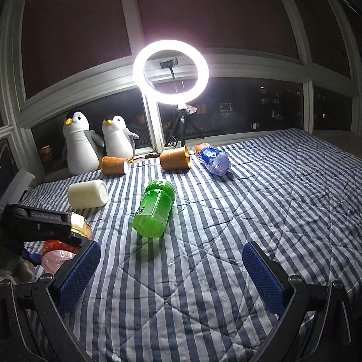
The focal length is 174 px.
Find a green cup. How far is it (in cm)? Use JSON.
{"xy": [154, 212], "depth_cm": 29.3}
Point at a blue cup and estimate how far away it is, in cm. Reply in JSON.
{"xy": [34, 258], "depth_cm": 19.7}
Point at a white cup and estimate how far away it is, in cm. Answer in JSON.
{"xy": [87, 194], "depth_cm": 41.1}
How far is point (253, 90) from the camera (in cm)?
68.0
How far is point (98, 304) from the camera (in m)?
0.204
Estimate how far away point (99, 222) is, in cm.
38.1
